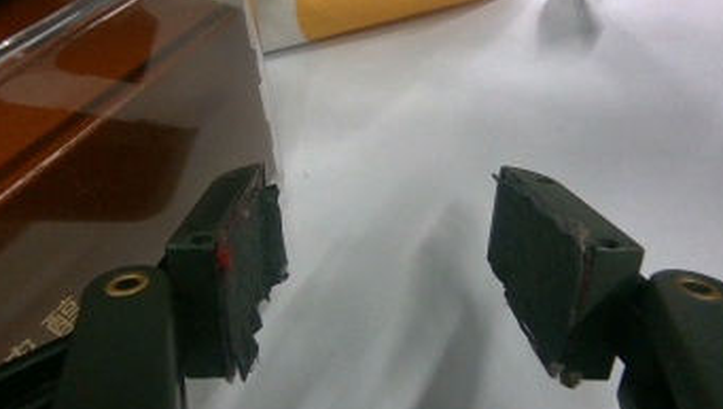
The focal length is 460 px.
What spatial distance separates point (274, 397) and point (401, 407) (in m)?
0.029

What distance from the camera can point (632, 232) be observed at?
133 millimetres

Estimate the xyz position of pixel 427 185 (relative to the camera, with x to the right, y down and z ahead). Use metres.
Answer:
(0.020, -0.006, 0.142)

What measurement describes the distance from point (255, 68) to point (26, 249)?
0.059 m

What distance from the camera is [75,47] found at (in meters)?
0.079

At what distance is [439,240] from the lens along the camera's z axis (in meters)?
0.130

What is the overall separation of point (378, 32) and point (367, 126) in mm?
53

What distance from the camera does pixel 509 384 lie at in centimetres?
10.9

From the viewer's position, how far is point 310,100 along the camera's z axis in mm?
162

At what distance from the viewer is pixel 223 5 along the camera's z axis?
0.301 ft

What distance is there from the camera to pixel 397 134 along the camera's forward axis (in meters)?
0.153

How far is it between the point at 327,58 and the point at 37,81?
0.116m

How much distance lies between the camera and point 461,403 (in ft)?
0.348

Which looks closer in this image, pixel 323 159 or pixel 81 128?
pixel 81 128

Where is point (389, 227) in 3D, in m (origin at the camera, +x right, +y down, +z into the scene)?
(0.008, 0.007, 0.132)

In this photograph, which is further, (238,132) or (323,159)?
(323,159)

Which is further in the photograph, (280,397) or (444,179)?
(444,179)

